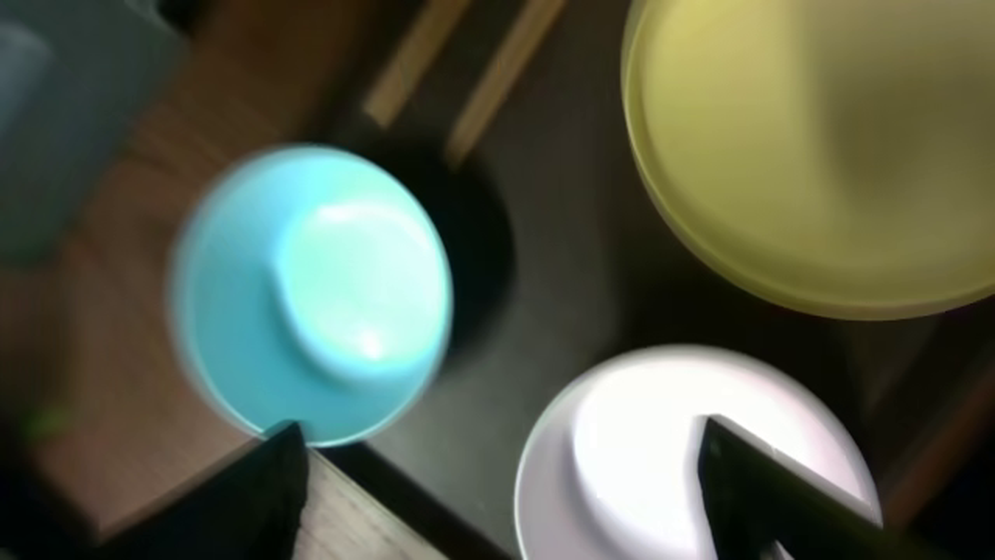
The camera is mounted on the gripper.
In the tool frame, the up-or-down offset from the tool line to the yellow plate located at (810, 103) is 5 centimetres up.
To grasp the yellow plate, the jaws have to slide right.
The straight-line distance between the gripper tips and the light blue bowl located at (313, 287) is 18 centimetres.
The gripper's remaining advance to be level with the yellow plate is 16 centimetres.
